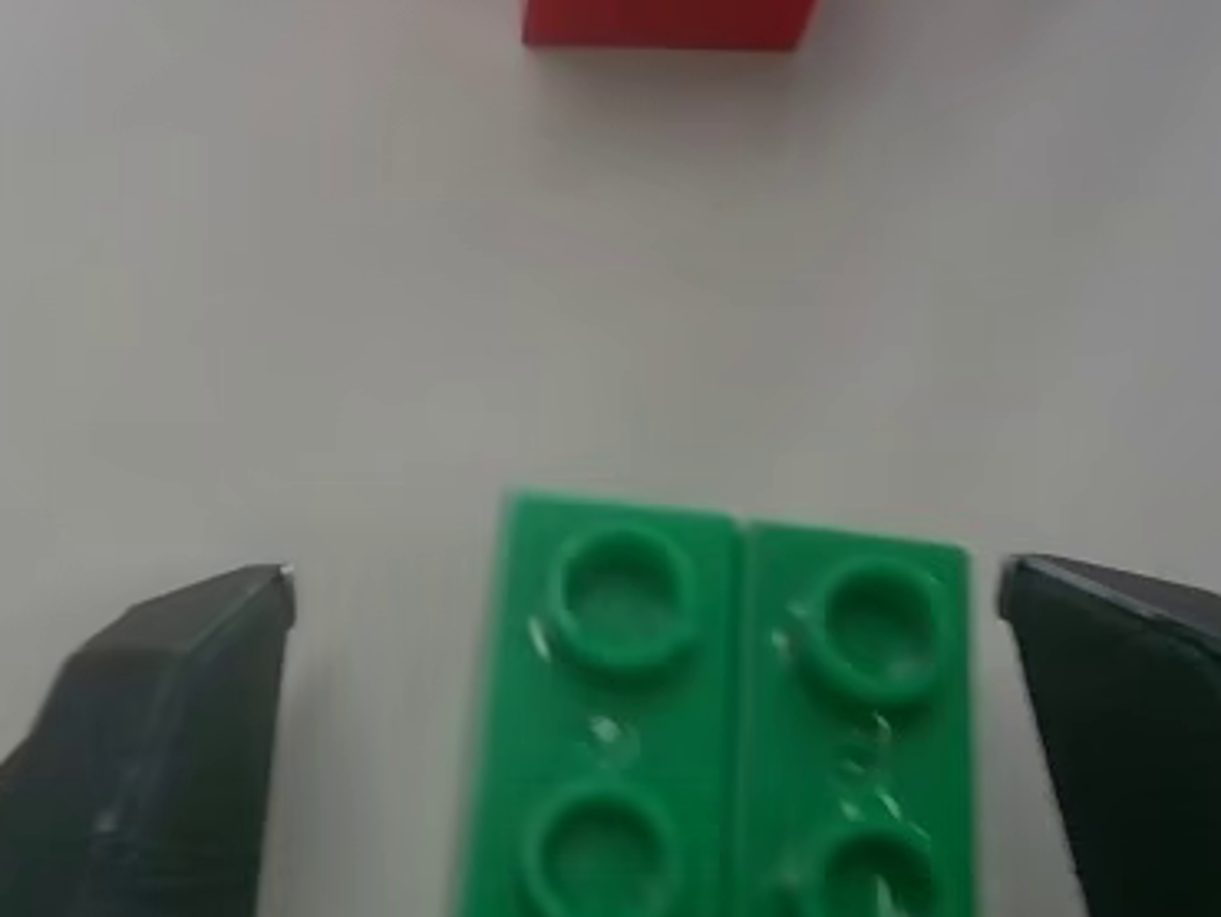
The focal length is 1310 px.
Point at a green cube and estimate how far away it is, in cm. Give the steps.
Location: (724, 819)
Opposite edges: (475, 742), (970, 797)
Size in the image = sqrt((970 - 475)^2 + (797 - 742)^2) = 498 px
Real size: about 3.1 cm
Distance = focal length * real size / size in the image = 1310 * 3.1 / 498 = 8.2 cm
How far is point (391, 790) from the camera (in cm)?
10.0
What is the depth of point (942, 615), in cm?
8.6
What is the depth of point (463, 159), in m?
0.13
